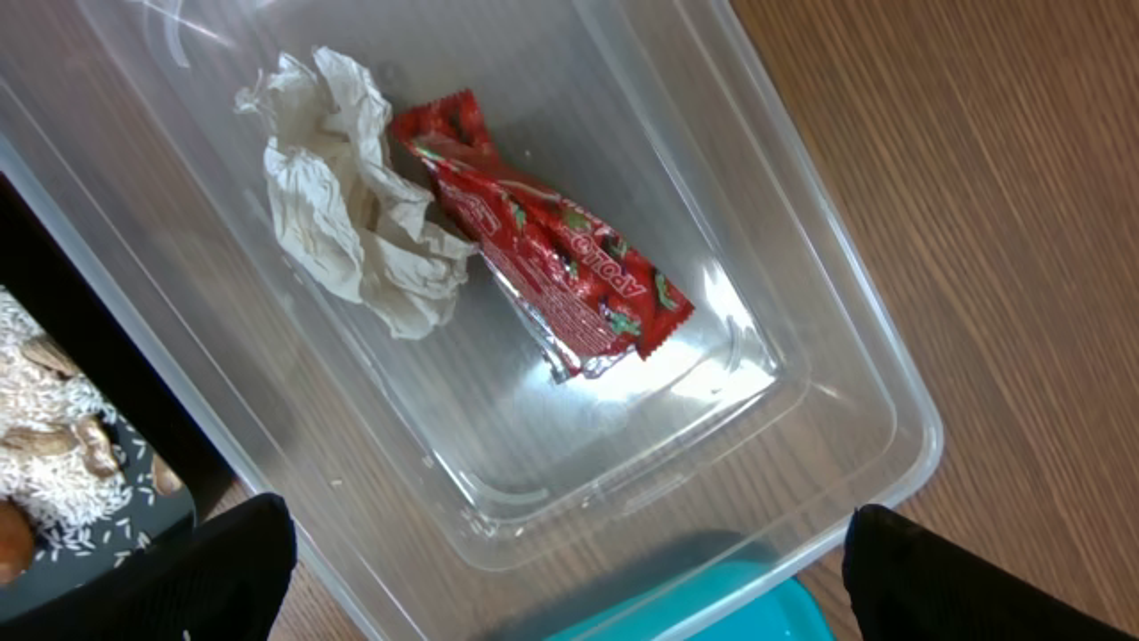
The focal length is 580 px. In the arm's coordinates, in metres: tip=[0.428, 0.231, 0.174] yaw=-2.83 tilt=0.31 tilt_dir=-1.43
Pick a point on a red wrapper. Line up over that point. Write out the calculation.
Red wrapper: pixel (602, 305)
Spot straight below the gripper: (550, 348)
Gap right in the image ≈ 0.019 m
Gap up in the image ≈ 0.021 m
Image right, in the arm's axes = (cos(yaw), sin(yaw)) = (cos(-2.83), sin(-2.83)) = (-0.952, -0.307)
Image up, in the arm's axes = (-sin(yaw), cos(yaw)) = (0.307, -0.952)
Move = gap right × image right + gap up × image up = 0.019 × (-0.952, -0.307) + 0.021 × (0.307, -0.952) = (-0.012, -0.026) m
Goal = tip + move = (0.428, 0.231) + (-0.012, -0.026) = (0.416, 0.205) m
Length of the move = √((-0.012)² + (-0.026)²) = 0.029 m
Lined up already (within 0.02 m)? 0.029 ≥ 0.02, so no
